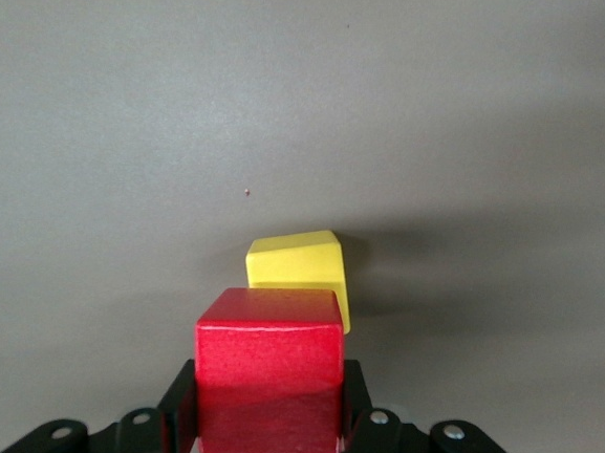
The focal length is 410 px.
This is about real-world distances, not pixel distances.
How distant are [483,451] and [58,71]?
270mm

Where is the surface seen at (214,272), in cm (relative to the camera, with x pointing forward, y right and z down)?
(25.4, -5.5, 2.9)

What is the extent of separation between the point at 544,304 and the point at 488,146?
11.1cm

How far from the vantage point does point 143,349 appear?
26.1 centimetres

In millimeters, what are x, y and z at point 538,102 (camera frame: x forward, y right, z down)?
(243, 141, -74)

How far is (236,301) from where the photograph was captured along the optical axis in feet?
0.549

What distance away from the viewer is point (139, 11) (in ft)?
0.746

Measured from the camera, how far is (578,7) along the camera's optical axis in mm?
235

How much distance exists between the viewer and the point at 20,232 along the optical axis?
0.806 feet

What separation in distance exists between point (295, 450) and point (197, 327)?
0.055 meters

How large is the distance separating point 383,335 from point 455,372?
0.057 meters

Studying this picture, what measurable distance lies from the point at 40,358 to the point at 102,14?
21.6 cm

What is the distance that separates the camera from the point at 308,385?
0.457ft

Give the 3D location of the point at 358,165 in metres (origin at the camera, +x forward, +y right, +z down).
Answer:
(0.246, 0.033, -0.037)

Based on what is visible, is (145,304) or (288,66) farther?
(145,304)

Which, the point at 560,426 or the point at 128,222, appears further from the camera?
the point at 560,426

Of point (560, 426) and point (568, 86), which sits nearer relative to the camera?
point (568, 86)

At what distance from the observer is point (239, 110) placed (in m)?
0.239

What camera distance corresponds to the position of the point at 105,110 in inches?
9.28

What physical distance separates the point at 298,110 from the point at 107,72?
11.3 cm

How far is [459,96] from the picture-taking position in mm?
241
